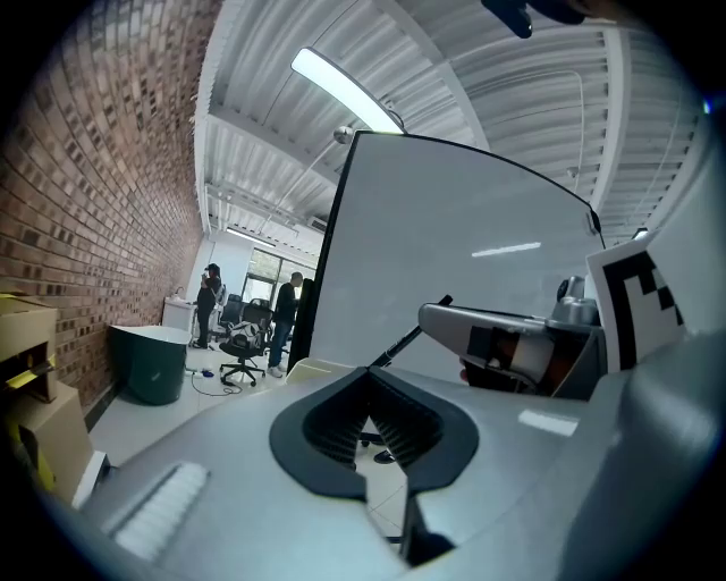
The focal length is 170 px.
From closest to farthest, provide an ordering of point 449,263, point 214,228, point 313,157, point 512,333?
point 512,333
point 449,263
point 313,157
point 214,228

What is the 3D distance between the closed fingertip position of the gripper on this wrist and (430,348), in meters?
0.272

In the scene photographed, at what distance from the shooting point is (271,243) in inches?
145.27

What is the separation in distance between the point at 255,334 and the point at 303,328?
2.279m

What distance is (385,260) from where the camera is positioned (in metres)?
0.383

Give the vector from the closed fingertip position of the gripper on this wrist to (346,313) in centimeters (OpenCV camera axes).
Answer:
(-4.6, 0.1, 25.1)

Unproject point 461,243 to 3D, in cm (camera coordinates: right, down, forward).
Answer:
(24.0, -11.2, 38.5)

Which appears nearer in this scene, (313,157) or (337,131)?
(337,131)

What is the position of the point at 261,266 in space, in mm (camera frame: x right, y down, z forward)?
(-2417, -525, 3649)

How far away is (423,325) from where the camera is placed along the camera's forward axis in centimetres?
14.4

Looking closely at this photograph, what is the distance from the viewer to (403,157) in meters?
0.455

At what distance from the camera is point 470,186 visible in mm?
423

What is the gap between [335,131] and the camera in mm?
1153

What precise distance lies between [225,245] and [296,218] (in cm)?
188.0

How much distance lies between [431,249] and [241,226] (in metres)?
4.757

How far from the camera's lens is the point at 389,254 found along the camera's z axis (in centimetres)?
38.6

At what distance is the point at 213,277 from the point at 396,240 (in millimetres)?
3573

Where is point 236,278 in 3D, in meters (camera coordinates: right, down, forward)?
(-2.918, -0.225, 3.373)

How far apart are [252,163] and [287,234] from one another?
1.863 meters

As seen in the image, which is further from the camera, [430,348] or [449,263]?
[449,263]

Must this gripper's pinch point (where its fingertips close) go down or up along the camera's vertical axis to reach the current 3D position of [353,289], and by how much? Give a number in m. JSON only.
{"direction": "up", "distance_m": 0.050}

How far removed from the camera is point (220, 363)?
2.092m

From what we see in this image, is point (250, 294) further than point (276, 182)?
Yes

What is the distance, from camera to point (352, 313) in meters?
0.360

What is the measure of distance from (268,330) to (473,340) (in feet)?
10.364

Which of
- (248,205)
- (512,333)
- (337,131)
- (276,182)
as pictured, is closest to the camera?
(512,333)

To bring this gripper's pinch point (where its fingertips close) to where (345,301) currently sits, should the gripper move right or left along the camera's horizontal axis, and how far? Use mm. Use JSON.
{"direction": "left", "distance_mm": 49}
